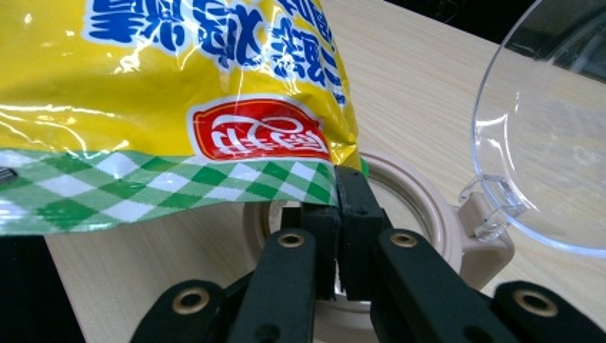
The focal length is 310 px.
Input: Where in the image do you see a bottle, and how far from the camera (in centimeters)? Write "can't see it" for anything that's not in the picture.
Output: can't see it
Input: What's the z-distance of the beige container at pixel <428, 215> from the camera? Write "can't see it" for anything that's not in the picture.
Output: about 12.1cm
